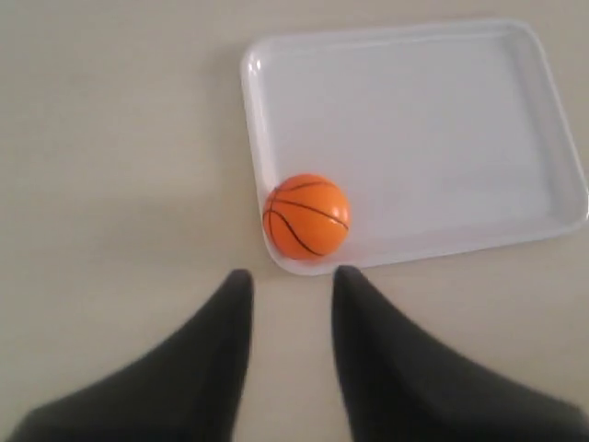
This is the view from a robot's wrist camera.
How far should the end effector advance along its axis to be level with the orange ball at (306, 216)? Approximately 15.8 centimeters.
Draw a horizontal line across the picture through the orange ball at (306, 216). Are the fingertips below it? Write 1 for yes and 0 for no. 1.
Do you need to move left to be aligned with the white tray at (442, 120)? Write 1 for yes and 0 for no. 0
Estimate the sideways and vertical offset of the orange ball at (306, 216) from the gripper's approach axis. Right 0.7 centimeters; down 3.6 centimeters.
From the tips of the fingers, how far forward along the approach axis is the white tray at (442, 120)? 26.9 centimeters.
